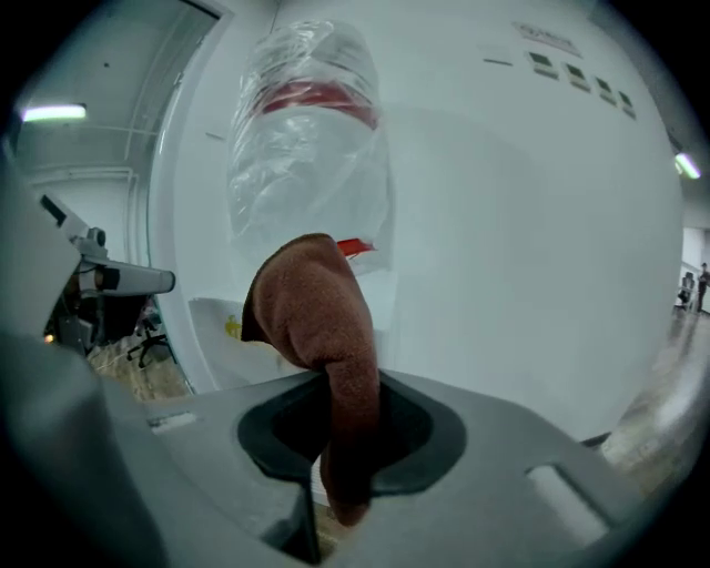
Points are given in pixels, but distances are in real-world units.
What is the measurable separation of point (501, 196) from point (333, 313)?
38.3cm

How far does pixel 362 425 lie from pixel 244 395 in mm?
66

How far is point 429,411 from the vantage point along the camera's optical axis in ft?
0.177

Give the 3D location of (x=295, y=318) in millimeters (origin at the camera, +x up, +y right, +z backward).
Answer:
(-19, -34, -91)

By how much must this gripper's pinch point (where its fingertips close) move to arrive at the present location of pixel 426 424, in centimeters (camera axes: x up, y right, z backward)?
(-0.2, 3.4, 5.5)

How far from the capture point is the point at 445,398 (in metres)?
0.060

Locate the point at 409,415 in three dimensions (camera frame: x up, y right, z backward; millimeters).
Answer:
(-60, 24, -63)

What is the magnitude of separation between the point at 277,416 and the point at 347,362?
0.132 feet

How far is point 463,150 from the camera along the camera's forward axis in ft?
0.802

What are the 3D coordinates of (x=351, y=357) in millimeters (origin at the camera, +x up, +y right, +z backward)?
(-36, -3, -79)

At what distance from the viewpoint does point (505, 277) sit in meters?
0.270

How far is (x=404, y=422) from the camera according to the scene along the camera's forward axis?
0.219 ft

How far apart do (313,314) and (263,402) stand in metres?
0.048

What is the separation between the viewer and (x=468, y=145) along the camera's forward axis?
0.238 m

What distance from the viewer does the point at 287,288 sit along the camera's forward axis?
0.092 m

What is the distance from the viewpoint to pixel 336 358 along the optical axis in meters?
0.082

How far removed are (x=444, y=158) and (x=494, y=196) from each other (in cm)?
12.3

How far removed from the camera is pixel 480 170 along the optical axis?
0.799ft

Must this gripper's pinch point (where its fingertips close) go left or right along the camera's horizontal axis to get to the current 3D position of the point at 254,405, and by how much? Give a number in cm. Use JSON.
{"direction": "left", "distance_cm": 3.4}

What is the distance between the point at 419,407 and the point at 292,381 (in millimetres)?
64
